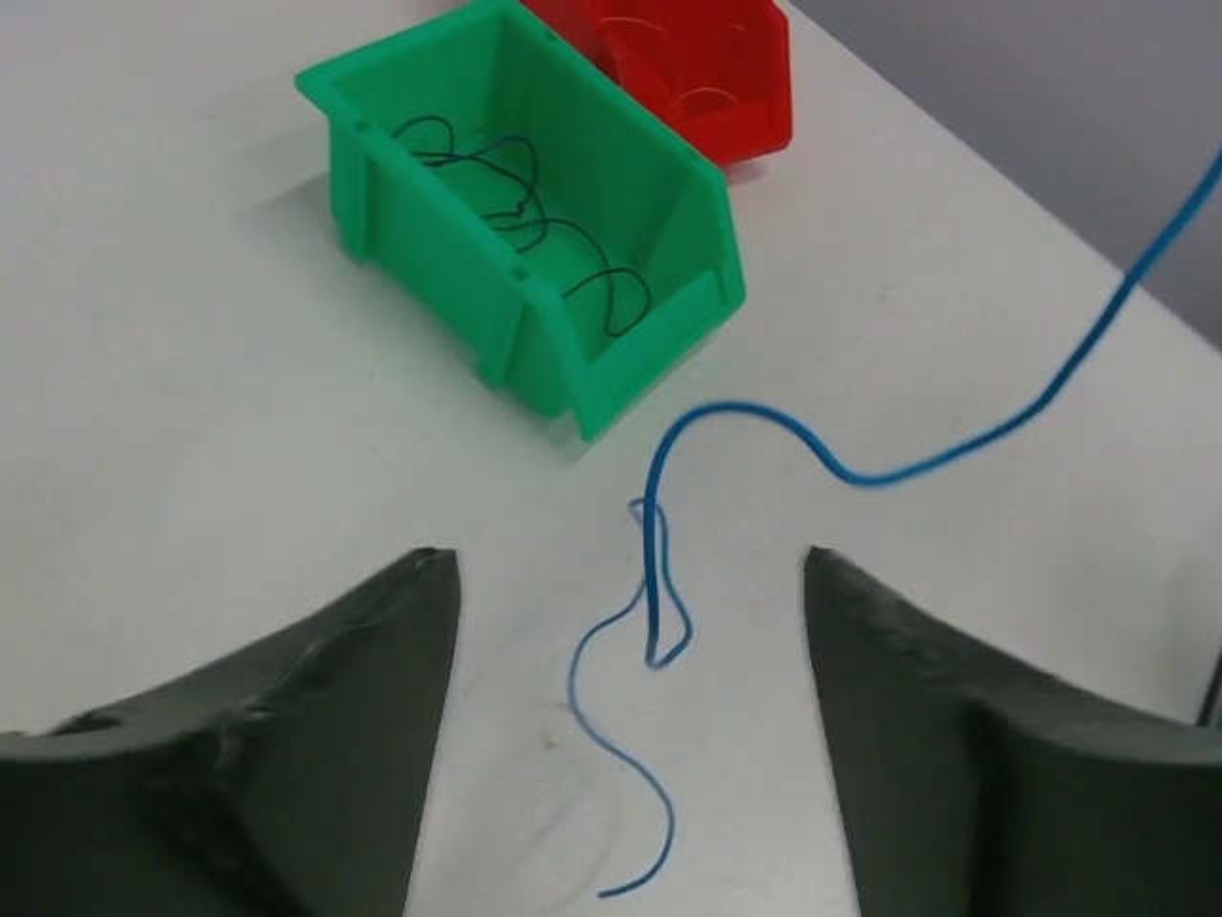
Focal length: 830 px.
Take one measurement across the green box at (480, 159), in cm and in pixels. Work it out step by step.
True span ≈ 18.3 cm
Edge pixels: (364, 48), (684, 355)
Span in the image = √((684 - 364)² + (355 - 48)²) = 443 px
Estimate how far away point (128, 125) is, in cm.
37.7
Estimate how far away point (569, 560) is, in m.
0.345
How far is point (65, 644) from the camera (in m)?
0.277
